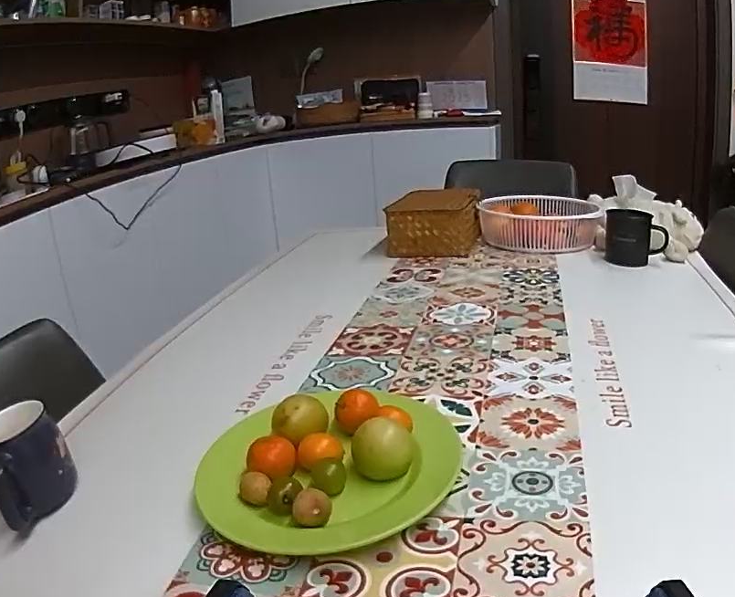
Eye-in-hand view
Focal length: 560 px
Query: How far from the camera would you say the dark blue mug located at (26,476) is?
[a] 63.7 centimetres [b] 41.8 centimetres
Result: b
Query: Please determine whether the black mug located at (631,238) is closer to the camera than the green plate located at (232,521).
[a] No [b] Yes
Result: a
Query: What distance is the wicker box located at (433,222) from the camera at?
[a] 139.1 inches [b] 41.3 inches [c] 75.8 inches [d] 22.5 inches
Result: b
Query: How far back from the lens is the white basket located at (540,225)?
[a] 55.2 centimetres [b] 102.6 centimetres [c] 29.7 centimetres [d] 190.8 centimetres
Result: b
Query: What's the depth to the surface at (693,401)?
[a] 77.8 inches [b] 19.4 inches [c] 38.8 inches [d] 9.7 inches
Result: b
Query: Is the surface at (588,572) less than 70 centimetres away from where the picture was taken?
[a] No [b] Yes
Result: b
